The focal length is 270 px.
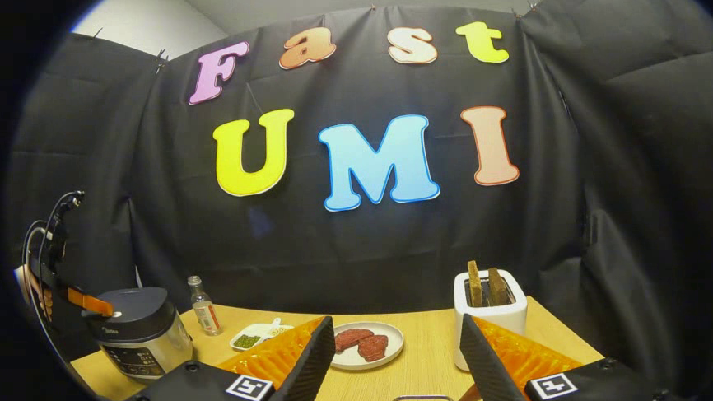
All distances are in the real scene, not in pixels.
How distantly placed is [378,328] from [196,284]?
0.502m

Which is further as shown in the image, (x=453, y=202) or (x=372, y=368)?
(x=453, y=202)

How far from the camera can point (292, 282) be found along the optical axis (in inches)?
31.07

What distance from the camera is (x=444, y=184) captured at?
762 mm

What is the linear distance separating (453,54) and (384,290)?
3.243 feet

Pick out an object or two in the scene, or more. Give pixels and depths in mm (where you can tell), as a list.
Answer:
- white toaster (494, 314): 323 mm
- small divided dish (255, 335): 580 mm
- cooker (136, 332)
- bottle (204, 307): 582 mm

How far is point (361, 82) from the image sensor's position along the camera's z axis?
2.699 feet

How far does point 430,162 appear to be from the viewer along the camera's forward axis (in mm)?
774

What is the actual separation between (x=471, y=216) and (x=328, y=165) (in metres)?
0.469

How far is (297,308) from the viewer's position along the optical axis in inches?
30.85

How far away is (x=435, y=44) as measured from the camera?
0.829m

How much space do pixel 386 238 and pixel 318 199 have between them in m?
0.244

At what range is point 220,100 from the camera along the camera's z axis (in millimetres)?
850

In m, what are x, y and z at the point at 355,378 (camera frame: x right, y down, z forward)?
(-0.019, 0.376, 0.392)

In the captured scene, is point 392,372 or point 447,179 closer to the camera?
point 392,372

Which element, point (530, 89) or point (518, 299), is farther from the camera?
point (530, 89)

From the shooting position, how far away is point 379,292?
758 millimetres

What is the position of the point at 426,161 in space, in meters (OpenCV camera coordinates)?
(0.208, -0.135, 0.772)
